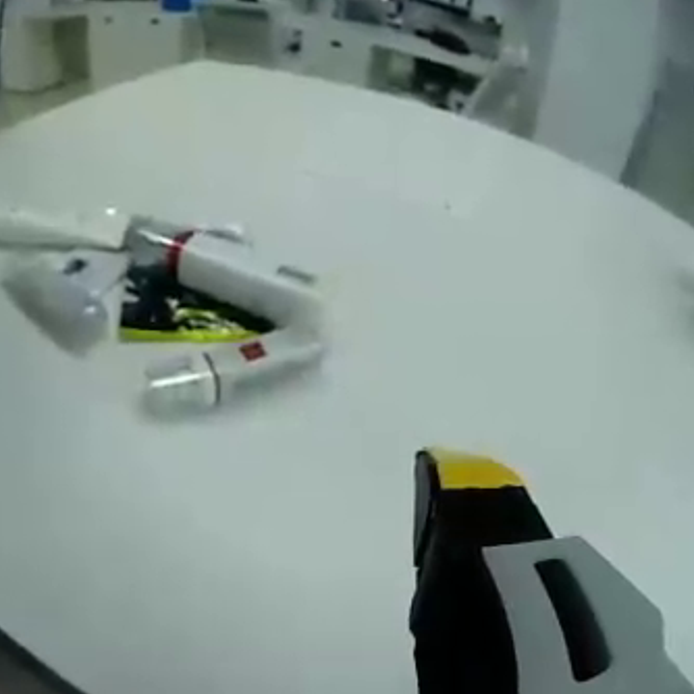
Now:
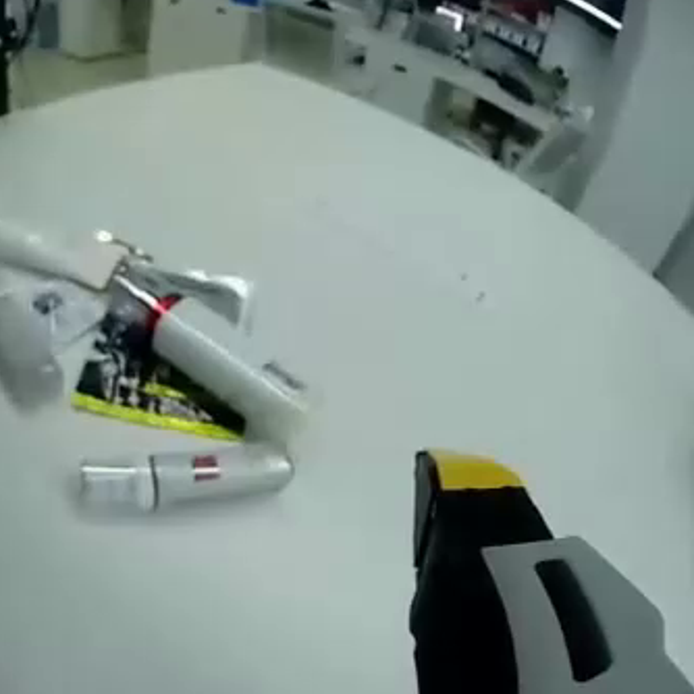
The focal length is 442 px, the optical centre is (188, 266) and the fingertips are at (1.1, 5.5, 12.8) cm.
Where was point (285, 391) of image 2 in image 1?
[301, 285]
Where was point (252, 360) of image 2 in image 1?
[265, 268]
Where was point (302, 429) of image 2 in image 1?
[325, 314]
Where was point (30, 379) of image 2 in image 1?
[75, 325]
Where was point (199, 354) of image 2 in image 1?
[220, 274]
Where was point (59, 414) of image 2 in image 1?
[109, 348]
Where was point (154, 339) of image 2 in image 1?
[178, 272]
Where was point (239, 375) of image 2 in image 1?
[259, 282]
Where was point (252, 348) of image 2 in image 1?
[262, 260]
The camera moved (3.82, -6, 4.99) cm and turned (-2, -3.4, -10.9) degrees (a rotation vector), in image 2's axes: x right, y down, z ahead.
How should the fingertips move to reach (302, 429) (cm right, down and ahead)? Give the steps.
Same point in image 1: (325, 314)
Lens distortion: too large to triangulate
Depth ≈ 26.5 cm
Right of the camera ≈ 7.4 cm
Down from the camera ≈ 10.5 cm
Offset = (right, down, depth) − fingertips = (7.4, 10.5, 26.5) − (1.1, 5.5, 12.8) = (6.3, 5.0, 13.7) cm
Would closing now pinch that exact spot? no
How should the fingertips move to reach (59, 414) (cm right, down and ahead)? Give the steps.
Same point in image 1: (109, 348)
Lens distortion: too large to triangulate
Depth ≈ 27.7 cm
Right of the camera ≈ -8.7 cm
Down from the camera ≈ 10.0 cm
Offset = (right, down, depth) − fingertips = (-8.7, 10.0, 27.7) − (1.1, 5.5, 12.8) = (-9.8, 4.5, 14.9) cm
Would closing now pinch that exact spot? no
